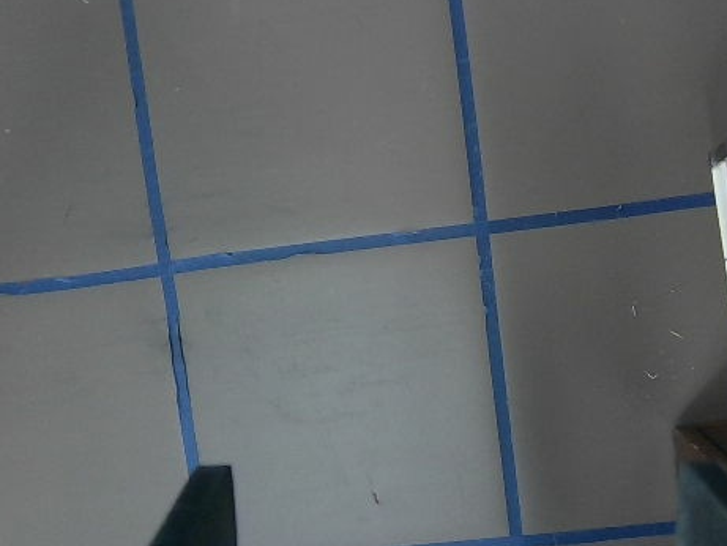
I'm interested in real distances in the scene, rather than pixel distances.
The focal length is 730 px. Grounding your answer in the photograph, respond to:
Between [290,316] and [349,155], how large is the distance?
128 millimetres

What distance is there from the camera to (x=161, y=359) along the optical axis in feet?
1.865

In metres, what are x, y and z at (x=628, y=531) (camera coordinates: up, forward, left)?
(-0.189, 0.527, -0.194)

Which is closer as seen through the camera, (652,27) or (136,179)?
(652,27)

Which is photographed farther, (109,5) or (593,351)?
(109,5)

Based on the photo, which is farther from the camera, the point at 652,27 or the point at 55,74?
the point at 55,74

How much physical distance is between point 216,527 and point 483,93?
44.3cm

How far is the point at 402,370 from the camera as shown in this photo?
543 millimetres

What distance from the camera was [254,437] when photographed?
56.2 cm

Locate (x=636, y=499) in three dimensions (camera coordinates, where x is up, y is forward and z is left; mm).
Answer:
(-165, 524, -199)

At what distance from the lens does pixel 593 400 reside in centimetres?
52.5

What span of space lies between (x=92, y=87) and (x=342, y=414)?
314 mm

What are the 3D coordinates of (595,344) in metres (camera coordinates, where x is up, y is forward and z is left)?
(-0.052, 0.523, -0.168)

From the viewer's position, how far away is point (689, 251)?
511mm

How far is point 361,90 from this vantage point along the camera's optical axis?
0.538 meters

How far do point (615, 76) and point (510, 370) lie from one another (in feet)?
0.737

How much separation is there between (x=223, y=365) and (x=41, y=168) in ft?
0.682

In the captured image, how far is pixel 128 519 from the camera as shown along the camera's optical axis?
0.578 meters

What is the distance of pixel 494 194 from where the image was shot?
528mm

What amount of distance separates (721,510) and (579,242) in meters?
0.412

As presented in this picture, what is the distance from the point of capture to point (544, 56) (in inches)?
20.40
